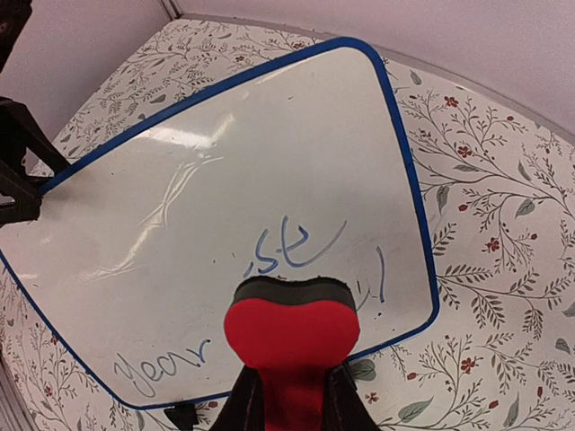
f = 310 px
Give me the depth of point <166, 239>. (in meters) ~0.168 m.
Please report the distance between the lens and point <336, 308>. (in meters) ~0.078 m.
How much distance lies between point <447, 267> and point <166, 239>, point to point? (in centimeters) ~23.0 cm.
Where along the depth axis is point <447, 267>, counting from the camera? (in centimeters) ~24.8 cm.
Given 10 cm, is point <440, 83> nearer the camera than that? No.
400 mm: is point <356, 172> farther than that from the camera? No.
